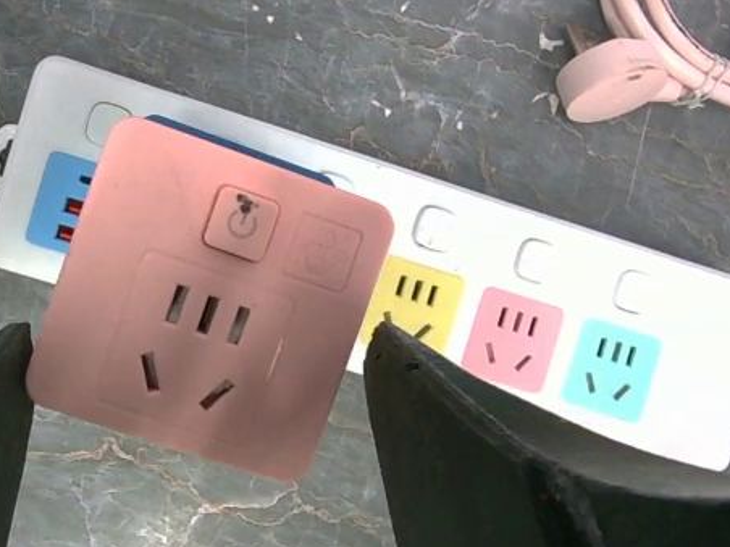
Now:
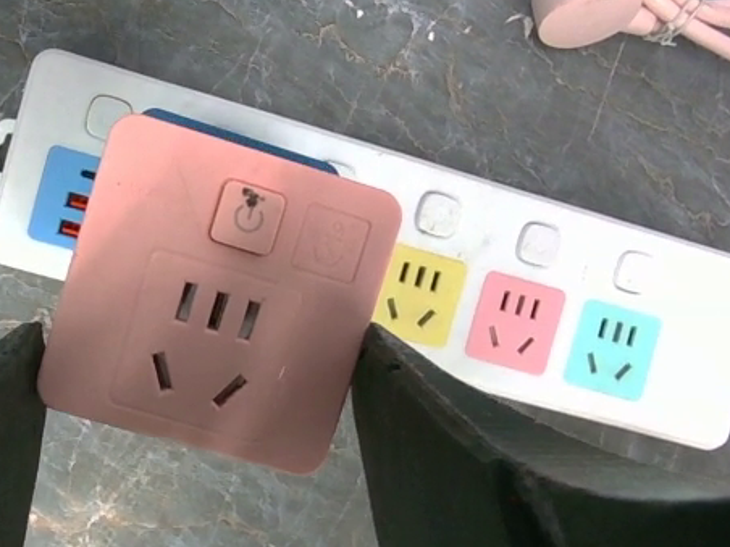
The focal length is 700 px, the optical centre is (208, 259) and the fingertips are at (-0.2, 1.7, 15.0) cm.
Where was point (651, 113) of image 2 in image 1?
[686, 172]
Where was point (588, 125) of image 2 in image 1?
[624, 191]
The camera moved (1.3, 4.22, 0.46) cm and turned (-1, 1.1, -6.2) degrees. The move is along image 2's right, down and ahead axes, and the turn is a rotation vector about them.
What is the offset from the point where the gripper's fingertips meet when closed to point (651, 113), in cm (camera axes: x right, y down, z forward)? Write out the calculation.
In image 1: (686, 172)
Lens distortion: small
Without the rotation = (686, 172) rotated by (1, -1.1, 6.2) degrees = (674, 212)
Shift in y = 212 - 113 = 99 px
Pixels from centre = 212 - 259 = -47 px
Depth = (focal length × move down - pixels from centre × move ahead) / shift = (700 × 4.22 - (-47) × 0.46) / 99 = (2954 - (-21.62)) / 99 = 2975.62 / 99 = 30.1 cm
Right of the camera ≈ 19.3 cm
Down from the camera ≈ -6.3 cm
Offset = (right, down, depth) - fingertips = (19.3, -6.3, 30.1) - (-0.2, 1.7, 15.0) = (19.5, -8.0, 15.1) cm
Between the fingers? no
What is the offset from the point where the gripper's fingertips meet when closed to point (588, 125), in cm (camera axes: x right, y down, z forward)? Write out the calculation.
In image 1: (624, 191)
Lens distortion: small
Without the rotation = (624, 191) rotated by (1, -1.1, 6.2) degrees = (612, 224)
Shift in y = 224 - 125 = 99 px
Pixels from centre = 224 - 259 = -35 px
Depth = (focal length × move down - pixels from centre × move ahead) / shift = (700 × 4.22 - (-35) × 0.46) / 99 = (2954 - (-16.1)) / 99 = 2970.1 / 99 = 30.0 cm
Right of the camera = (x - centre x) × depth / focal length = (588 - 208) × 30.0 / 700 = 16.3 cm
Down from the camera = (y - centre y) × depth / focal length = (125 - 259) × 30.0 / 700 = -5.7 cm
Offset = (right, down, depth) - fingertips = (16.3, -5.7, 30.0) - (-0.2, 1.7, 15.0) = (16.5, -7.4, 15.0) cm
Between the fingers? no
